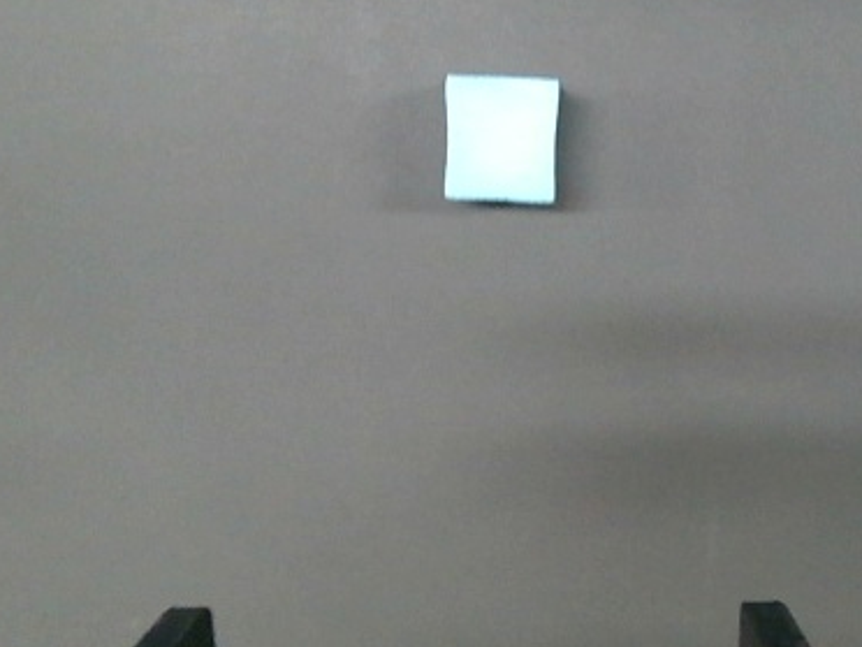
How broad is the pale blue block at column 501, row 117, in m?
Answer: 0.055
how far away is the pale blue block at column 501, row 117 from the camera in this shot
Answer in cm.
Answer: 45.9
